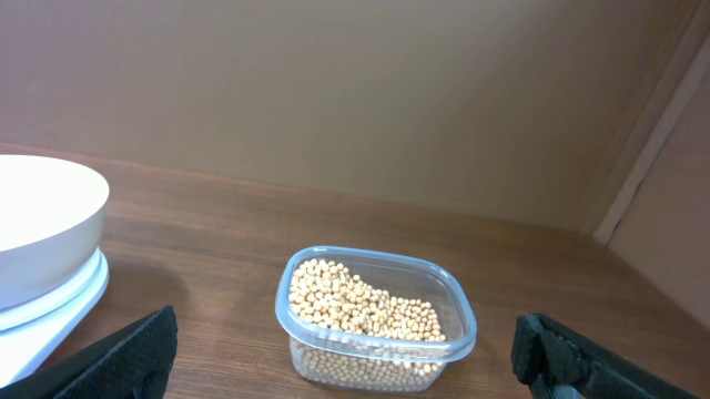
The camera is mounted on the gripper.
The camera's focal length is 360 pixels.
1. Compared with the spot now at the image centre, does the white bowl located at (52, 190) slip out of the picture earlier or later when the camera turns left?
later
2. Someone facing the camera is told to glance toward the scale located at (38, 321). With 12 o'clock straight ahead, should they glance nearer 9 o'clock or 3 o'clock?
3 o'clock
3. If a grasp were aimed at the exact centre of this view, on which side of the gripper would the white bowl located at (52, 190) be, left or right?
left
